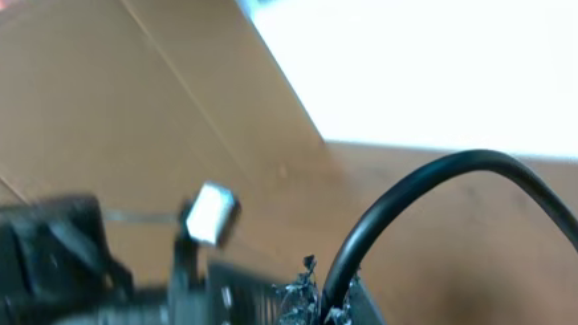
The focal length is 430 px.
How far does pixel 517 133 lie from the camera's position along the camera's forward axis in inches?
25.93

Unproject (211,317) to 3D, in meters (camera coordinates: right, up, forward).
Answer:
(-0.048, -0.096, 0.271)

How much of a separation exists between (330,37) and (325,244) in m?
0.407

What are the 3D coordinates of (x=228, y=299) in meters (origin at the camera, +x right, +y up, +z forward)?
(-0.038, -0.087, 0.277)

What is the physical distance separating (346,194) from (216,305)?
60.3 centimetres

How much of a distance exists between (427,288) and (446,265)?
0.041 metres

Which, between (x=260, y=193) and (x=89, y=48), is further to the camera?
(x=260, y=193)

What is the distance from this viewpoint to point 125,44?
2.901 feet

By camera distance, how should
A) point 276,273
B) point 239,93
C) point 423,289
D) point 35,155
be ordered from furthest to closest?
point 239,93, point 35,155, point 276,273, point 423,289

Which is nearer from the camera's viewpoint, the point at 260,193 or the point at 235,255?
the point at 235,255

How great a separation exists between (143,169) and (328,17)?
494 millimetres

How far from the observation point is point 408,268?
23.85 inches

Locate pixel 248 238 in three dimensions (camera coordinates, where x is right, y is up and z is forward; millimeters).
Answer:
(-85, -161, 928)

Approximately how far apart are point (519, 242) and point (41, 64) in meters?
0.856

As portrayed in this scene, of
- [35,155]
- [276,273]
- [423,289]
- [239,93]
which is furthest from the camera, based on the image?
[239,93]

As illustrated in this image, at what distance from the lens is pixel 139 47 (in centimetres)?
89.9

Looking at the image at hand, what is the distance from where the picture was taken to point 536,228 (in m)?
0.538

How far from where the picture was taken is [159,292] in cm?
31.1

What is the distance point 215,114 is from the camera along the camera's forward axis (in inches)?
39.11

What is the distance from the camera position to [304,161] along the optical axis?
109.2 cm

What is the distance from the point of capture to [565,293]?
0.449 meters

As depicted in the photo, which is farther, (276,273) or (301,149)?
(301,149)

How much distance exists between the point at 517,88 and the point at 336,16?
0.355 meters
